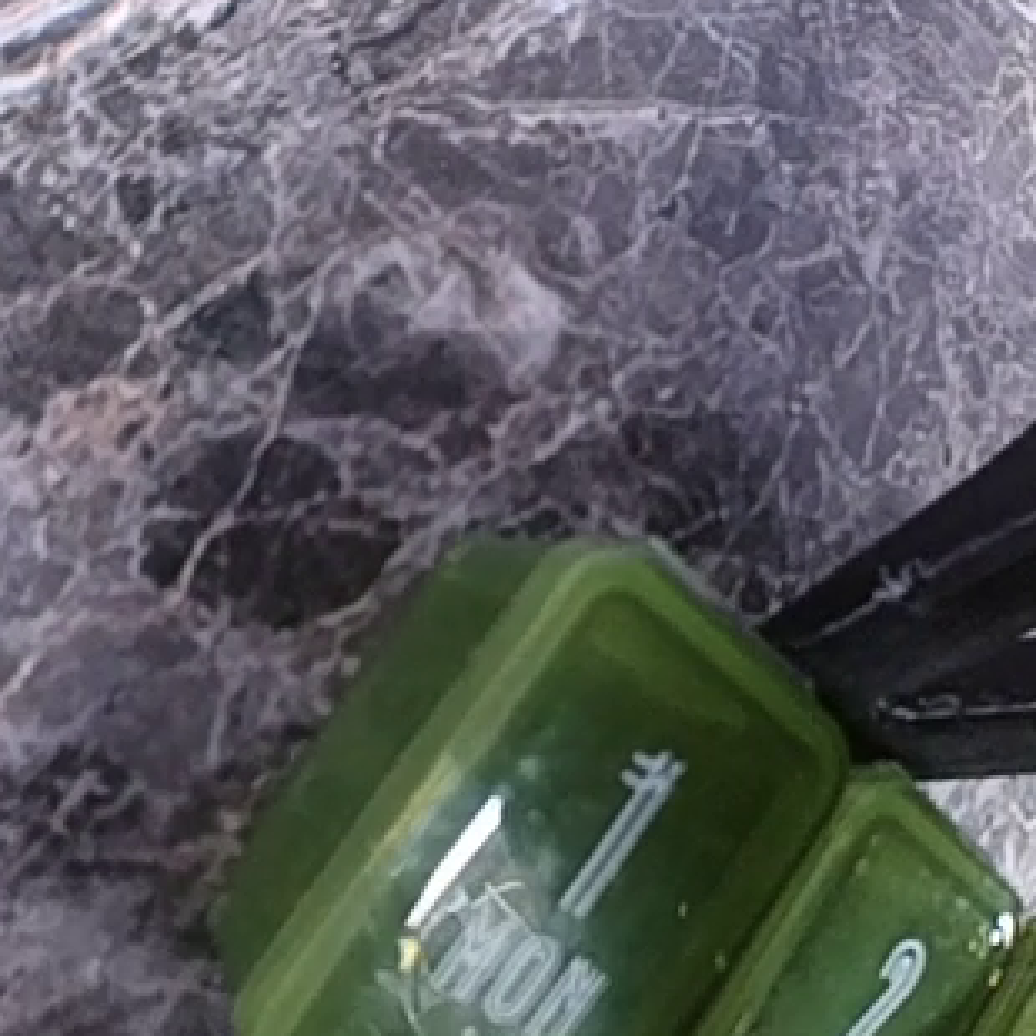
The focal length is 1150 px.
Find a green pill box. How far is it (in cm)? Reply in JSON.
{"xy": [566, 787], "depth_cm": 6.9}
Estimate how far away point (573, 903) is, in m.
0.069
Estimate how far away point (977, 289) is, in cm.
12.7
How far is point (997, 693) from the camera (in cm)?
9.9
